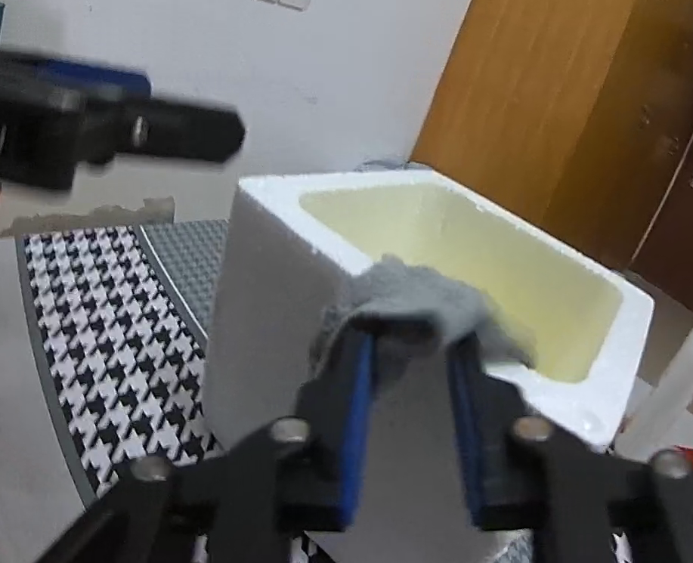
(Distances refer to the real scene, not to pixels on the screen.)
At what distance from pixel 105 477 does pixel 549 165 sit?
1.43 metres

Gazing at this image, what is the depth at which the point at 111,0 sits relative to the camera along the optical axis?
779 mm

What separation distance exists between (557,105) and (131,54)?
1.22 m

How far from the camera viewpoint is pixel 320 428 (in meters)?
0.09

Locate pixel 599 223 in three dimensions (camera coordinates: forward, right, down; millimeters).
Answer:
(1926, 1179, -251)

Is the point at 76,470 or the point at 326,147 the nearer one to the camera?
the point at 76,470

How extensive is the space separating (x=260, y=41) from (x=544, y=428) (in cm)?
121.1

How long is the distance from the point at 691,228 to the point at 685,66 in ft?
5.49

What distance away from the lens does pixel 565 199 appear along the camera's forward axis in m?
1.44

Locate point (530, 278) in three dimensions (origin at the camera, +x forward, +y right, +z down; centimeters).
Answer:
(27.2, 11.4, 0.0)

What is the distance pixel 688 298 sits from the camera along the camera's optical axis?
297.2cm

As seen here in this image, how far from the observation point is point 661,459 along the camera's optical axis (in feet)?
0.21

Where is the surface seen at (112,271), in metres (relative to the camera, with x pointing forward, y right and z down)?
(0.367, -0.204, -0.003)

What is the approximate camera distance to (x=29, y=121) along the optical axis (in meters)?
0.07

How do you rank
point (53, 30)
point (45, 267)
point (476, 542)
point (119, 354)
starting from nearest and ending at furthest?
1. point (476, 542)
2. point (119, 354)
3. point (45, 267)
4. point (53, 30)

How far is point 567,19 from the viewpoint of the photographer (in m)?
1.17

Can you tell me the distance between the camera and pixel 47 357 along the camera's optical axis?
0.27m

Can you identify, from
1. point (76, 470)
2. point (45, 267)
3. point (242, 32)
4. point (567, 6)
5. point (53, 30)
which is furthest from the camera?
point (567, 6)

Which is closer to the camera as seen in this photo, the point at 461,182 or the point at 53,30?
the point at 53,30

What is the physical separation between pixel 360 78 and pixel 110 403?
1304mm

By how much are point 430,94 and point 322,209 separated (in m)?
1.53

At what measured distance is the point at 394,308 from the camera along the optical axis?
0.12 meters

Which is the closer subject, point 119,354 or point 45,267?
point 119,354
